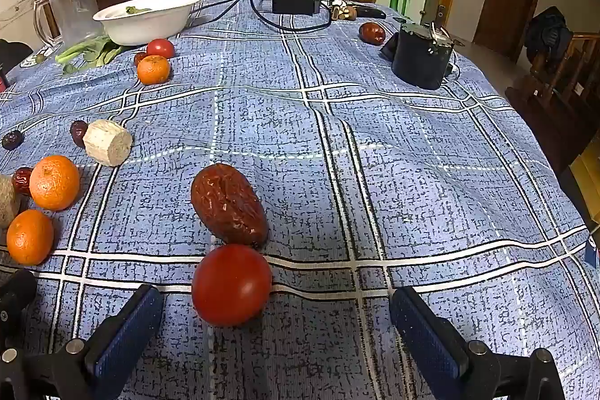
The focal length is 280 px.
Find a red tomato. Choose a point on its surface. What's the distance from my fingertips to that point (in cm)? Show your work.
Where the fingertips would meet: pixel (278, 283), depth ≈ 12.9 cm
Red tomato: pixel (232, 279), depth ≈ 9.2 cm
Ahead = object depth - fingertip depth = 9.2 - 12.9 = -3.7 cm
Right of the fingertips ≈ -1.6 cm
Down from the fingertips ≈ -1.2 cm
Straight-line distance = √(ahead² + right² + down²) = √((-3.7)² + (-1.6)² + (-1.2)²) = 4.2 cm
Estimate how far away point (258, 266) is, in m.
0.10
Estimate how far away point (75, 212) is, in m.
0.14
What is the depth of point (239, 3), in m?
0.39
